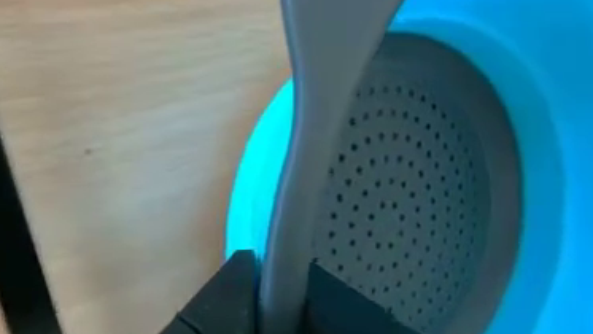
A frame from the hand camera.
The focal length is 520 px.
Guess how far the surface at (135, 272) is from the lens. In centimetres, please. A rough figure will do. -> 15 centimetres
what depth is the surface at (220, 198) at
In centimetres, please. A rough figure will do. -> 17 centimetres
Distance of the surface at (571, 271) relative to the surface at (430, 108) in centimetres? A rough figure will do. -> 9 centimetres
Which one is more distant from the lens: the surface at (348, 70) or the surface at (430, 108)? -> The surface at (430, 108)
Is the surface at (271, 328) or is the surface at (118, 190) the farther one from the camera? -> The surface at (118, 190)
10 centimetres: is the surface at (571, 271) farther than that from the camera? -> Yes
